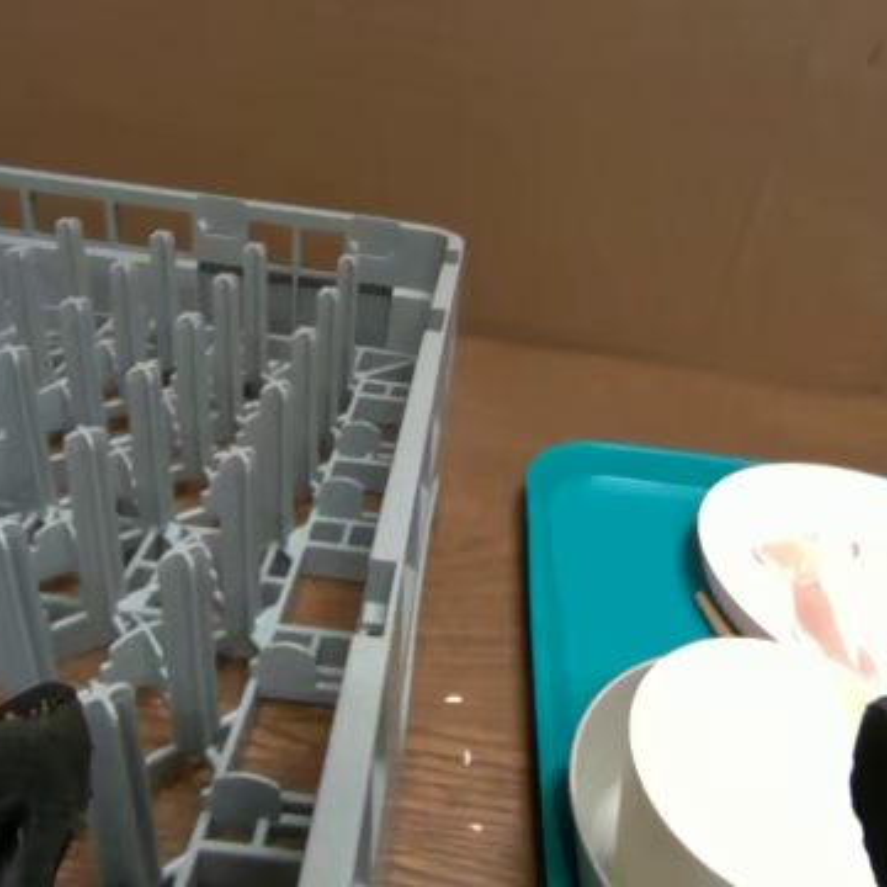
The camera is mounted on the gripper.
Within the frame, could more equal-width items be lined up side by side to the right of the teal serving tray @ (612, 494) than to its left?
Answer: no
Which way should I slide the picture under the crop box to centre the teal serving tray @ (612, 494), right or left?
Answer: left
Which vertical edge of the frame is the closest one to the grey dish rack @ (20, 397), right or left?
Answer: left
